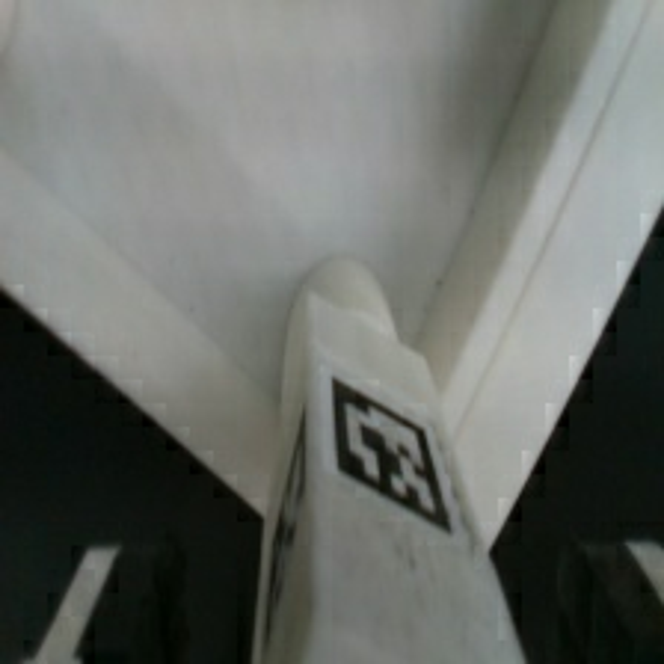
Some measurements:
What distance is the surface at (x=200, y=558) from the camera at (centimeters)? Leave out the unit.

15.6

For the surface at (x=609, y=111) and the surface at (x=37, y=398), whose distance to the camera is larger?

surface at (x=37, y=398)

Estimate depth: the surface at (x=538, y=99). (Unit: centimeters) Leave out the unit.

11.5

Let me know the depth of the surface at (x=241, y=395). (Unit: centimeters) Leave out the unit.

13.4

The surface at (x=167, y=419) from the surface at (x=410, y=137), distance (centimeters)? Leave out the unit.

7.7

